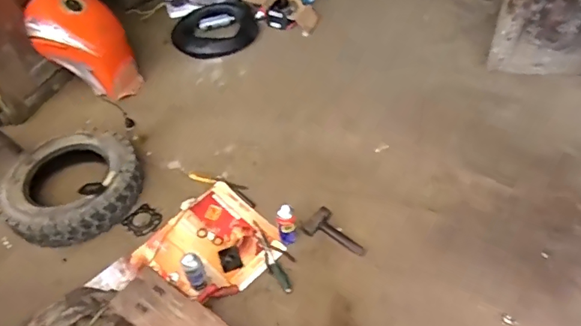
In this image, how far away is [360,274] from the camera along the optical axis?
1568 millimetres

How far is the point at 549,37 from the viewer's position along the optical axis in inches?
88.36

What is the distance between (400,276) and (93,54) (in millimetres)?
1684

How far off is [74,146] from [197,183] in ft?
1.693

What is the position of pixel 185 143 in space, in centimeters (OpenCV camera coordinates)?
(-47.6, -8.8, 210.9)

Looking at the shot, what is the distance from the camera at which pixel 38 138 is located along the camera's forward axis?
2.278 m

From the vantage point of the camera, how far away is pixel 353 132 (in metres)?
1.992

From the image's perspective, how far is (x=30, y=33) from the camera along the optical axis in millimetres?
2163

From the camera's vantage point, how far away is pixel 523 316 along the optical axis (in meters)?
1.470

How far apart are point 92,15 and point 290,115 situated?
106.3 centimetres

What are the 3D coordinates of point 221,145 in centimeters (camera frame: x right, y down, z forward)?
(-30.4, -7.8, 204.8)

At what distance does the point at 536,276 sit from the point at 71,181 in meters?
1.782

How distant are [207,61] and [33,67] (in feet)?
2.780

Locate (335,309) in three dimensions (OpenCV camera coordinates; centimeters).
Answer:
(14.4, 46.8, 148.8)

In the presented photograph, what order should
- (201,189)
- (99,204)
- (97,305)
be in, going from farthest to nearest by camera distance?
1. (201,189)
2. (99,204)
3. (97,305)

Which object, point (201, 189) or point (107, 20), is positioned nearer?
point (201, 189)

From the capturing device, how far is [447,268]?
5.060ft

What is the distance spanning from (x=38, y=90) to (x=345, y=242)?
1.692 metres

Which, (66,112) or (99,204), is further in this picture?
(66,112)

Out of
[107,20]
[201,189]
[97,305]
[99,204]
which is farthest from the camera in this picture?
[107,20]

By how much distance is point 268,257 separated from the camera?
1635 millimetres

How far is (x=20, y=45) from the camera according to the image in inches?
85.32

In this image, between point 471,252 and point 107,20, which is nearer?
point 471,252
